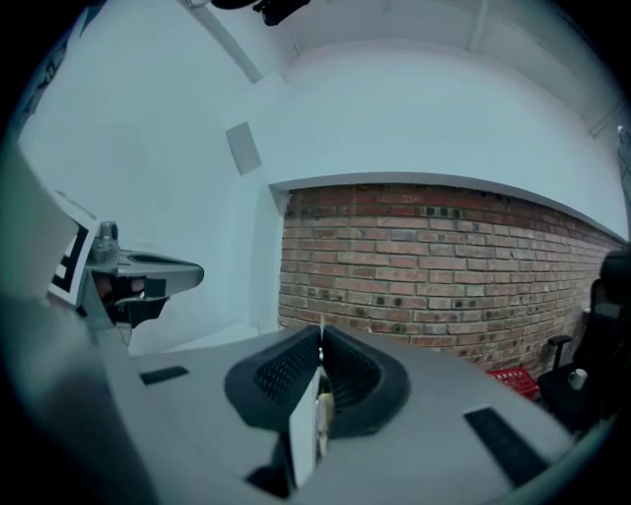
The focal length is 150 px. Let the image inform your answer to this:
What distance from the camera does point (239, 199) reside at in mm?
646

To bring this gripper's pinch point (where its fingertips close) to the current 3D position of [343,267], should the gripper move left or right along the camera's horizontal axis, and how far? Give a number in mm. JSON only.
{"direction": "right", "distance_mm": 122}

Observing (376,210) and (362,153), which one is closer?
(362,153)

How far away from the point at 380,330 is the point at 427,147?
812 millimetres

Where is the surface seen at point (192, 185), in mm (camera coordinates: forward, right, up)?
(446, -489, 262)

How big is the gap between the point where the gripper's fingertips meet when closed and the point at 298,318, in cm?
68.2

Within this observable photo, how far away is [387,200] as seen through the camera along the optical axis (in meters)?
0.633

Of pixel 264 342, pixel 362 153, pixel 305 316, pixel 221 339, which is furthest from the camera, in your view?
pixel 305 316

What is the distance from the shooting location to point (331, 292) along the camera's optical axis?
26.77 inches

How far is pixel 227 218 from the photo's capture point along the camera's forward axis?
2.054 ft

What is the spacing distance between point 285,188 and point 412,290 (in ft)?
2.526

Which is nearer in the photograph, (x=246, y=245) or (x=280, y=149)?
(x=246, y=245)

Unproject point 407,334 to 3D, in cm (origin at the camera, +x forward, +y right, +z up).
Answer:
(55.4, 39.5, -36.3)

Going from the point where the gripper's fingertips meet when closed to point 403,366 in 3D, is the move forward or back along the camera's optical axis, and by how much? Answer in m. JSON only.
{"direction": "back", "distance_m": 0.055}

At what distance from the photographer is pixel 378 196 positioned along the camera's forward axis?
648mm

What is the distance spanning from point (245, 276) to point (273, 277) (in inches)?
6.76

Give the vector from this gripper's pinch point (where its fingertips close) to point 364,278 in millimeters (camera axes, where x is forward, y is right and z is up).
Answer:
(534, 211, -61)

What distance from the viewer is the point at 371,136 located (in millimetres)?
522

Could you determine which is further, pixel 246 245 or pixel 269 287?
pixel 269 287

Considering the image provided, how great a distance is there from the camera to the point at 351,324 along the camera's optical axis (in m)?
0.637

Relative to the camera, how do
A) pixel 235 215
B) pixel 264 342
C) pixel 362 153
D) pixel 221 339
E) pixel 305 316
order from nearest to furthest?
1. pixel 264 342
2. pixel 221 339
3. pixel 362 153
4. pixel 235 215
5. pixel 305 316

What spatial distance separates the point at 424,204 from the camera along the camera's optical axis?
1.897 feet

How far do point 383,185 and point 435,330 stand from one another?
0.712 m

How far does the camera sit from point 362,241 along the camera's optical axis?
658 millimetres

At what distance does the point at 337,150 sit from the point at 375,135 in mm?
178

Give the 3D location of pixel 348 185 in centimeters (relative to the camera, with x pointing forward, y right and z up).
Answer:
(69.6, 14.9, 33.6)
